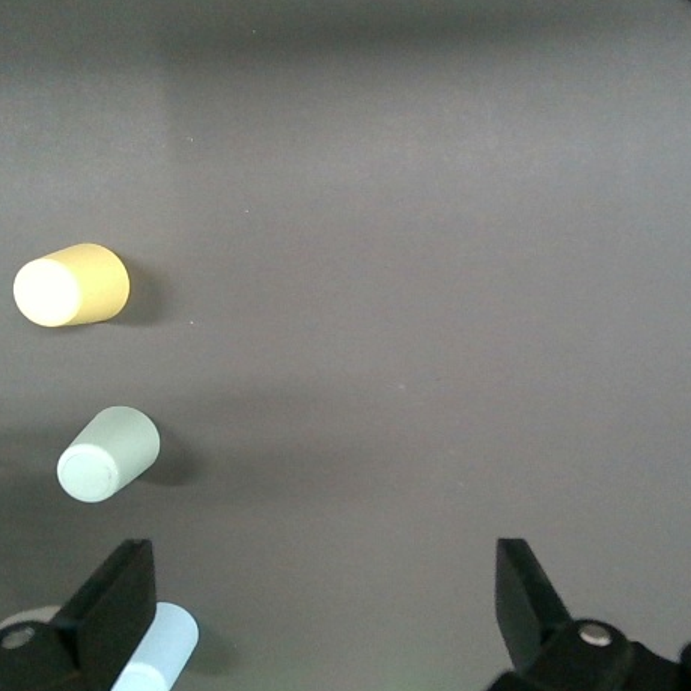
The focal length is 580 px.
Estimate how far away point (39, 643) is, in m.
0.104
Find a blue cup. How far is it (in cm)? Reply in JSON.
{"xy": [155, 658], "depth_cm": 57.4}
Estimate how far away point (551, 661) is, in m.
0.099
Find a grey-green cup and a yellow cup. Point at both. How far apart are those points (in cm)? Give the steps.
Grey-green cup: at (106, 453), depth ≈ 51.6 cm
Yellow cup: at (68, 285), depth ≈ 48.2 cm
Gap across the image ≈ 14.7 cm
Depth gap = 51.6 - 48.2 = 3.4 cm
Distance = sqrt(gap across the image^2 + depth gap^2) = sqrt(14.7^2 + 3.4^2) = 15.1 cm
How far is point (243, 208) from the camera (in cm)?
54.8
